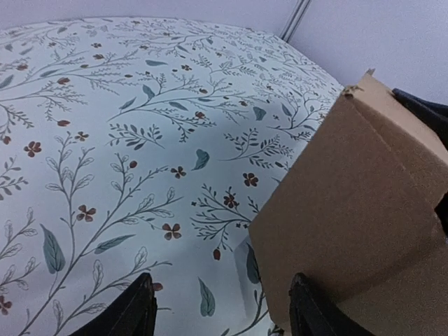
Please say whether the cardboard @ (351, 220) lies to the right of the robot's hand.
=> Yes.
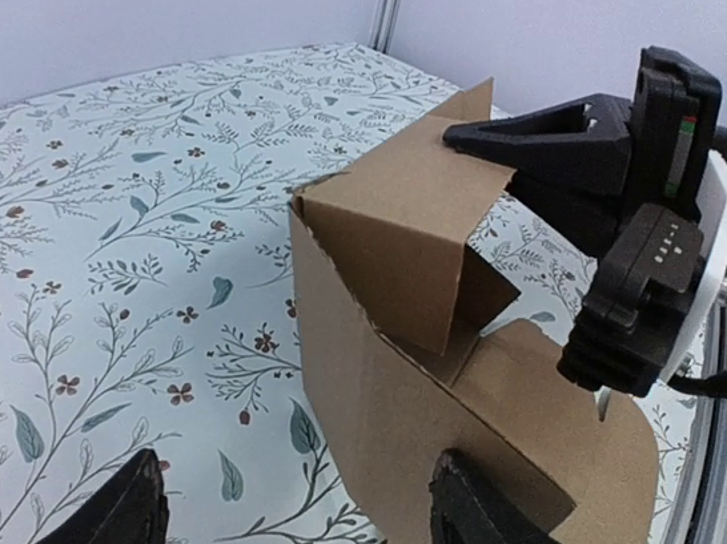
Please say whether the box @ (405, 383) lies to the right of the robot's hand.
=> Yes.
